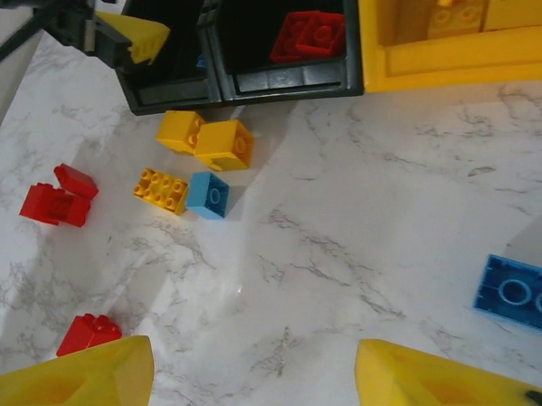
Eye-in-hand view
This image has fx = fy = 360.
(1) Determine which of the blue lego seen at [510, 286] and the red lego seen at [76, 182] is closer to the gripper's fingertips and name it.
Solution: The blue lego.
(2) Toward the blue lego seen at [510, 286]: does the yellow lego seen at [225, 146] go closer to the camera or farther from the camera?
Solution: Closer.
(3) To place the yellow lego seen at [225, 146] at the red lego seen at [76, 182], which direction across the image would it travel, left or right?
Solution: Left.
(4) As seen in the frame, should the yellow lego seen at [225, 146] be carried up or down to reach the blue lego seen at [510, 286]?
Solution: Down.
